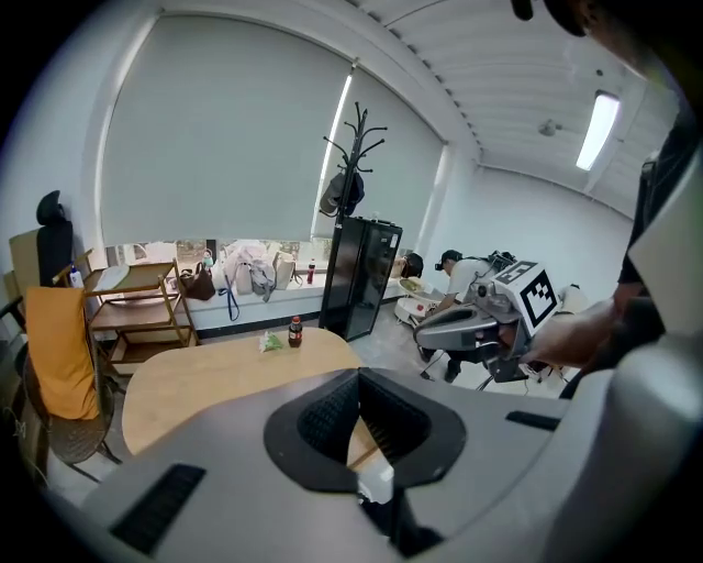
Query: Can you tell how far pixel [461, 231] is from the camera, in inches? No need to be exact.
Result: Estimated at 104 inches.
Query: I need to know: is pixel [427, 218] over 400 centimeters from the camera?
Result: no
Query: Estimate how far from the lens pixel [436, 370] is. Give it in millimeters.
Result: 1328 millimeters, roughly.
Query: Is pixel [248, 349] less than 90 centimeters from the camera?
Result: yes
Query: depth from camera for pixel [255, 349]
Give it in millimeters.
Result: About 649 millimeters.
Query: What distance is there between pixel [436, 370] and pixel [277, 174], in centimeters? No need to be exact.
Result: Roughly 213 centimeters in a straight line.
